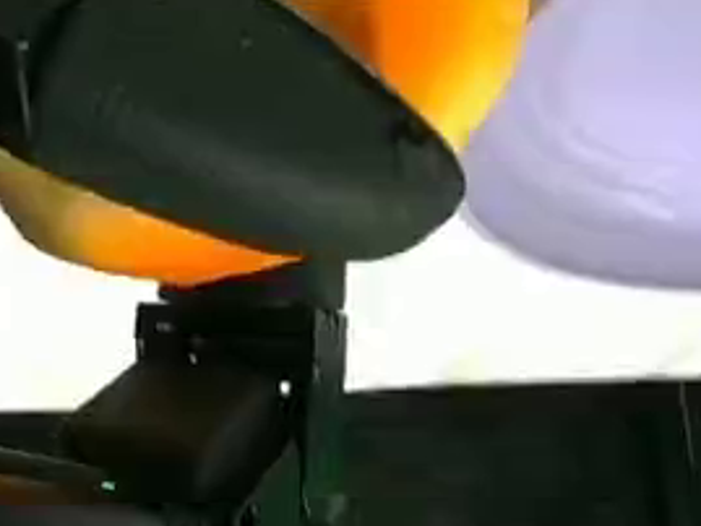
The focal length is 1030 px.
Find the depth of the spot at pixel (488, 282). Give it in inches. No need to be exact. 14 inches
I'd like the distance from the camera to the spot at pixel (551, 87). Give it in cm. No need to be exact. 21 centimeters
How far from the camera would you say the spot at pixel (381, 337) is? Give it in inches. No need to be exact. 16 inches
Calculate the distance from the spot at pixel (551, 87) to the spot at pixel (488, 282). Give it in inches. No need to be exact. 6 inches
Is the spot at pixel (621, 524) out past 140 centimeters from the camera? nope
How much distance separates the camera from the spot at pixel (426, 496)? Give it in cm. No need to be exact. 74 centimeters
